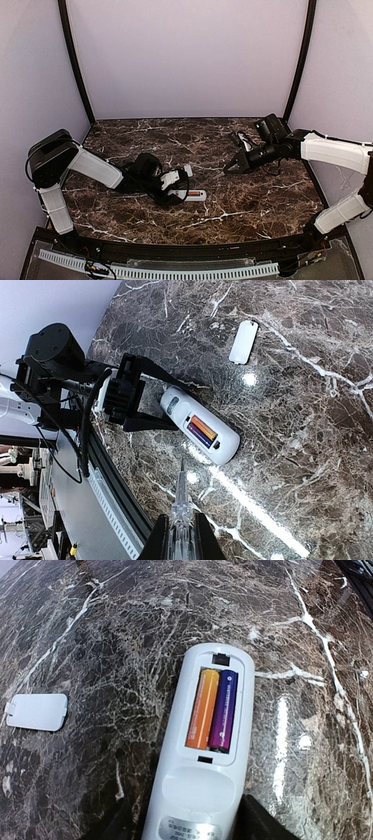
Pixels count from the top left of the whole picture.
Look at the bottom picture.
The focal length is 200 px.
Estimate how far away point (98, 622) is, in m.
0.158
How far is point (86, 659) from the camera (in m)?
0.141
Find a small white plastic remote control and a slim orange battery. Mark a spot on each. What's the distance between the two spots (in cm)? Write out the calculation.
Small white plastic remote control: pixel (198, 790), depth ~ 8.3 cm
Slim orange battery: pixel (202, 709), depth ~ 10.0 cm
Offset across the image ~ 3.6 cm
Depth offset = 10.0 - 8.3 = 1.7 cm
Straight-line distance = sqrt(offset across the image**2 + depth offset**2) = sqrt(3.6**2 + 1.7**2) = 4.0 cm
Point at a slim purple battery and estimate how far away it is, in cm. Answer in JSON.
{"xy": [223, 710], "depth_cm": 9.8}
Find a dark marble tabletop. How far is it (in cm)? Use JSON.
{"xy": [117, 630], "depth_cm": 15.2}
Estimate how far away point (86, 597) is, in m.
0.178
